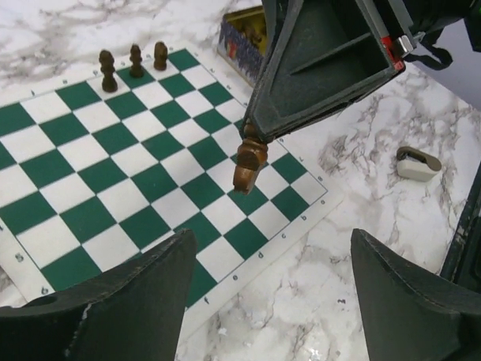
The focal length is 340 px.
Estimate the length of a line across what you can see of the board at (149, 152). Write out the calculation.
Real size ≈ 35.7 cm
Endpoints: (9, 275), (236, 76)
Size in pixels = sqrt((236 - 9)^2 + (275 - 76)^2) = 302 px
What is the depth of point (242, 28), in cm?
52.8
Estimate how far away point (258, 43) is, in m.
0.560
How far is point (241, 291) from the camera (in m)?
0.346
